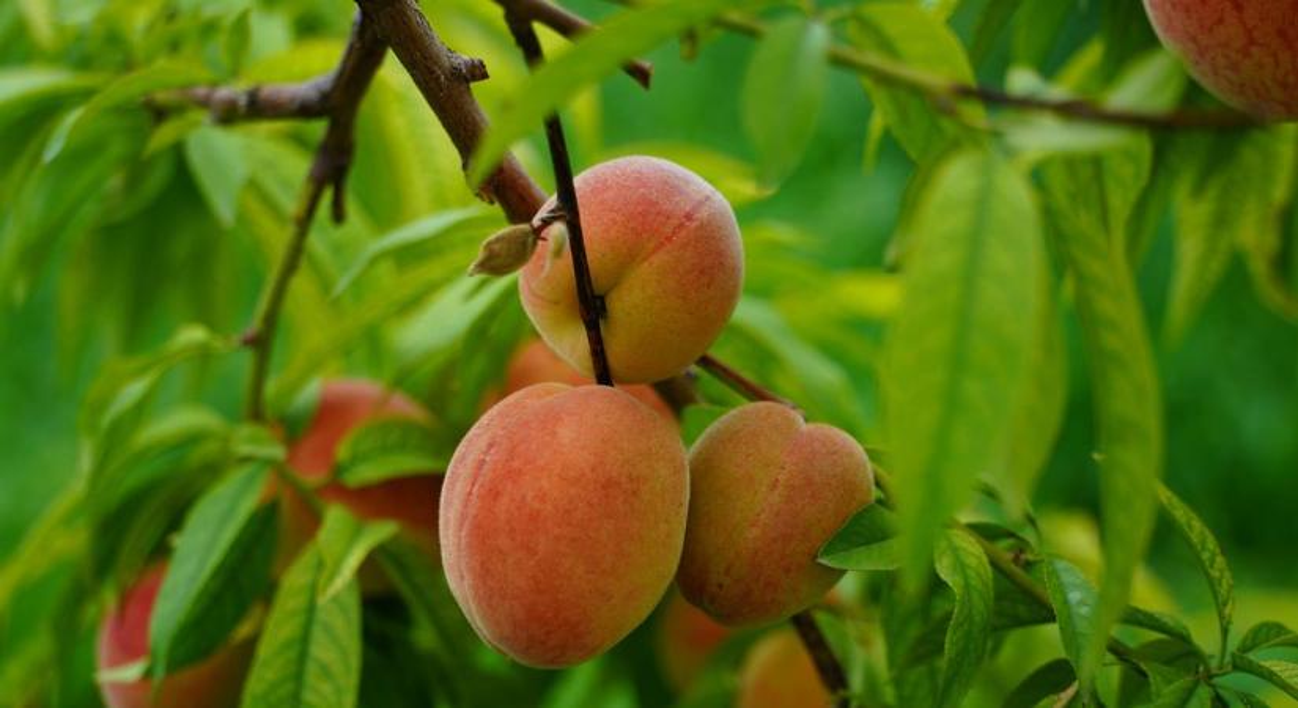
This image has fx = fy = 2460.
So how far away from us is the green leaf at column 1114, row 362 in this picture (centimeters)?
55.8

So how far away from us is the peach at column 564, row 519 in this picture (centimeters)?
66.5

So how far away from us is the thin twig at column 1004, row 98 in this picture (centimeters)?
55.8

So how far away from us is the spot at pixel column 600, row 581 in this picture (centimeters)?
66.8

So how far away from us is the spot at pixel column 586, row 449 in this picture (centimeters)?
67.3

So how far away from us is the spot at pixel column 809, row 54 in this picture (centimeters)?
56.9

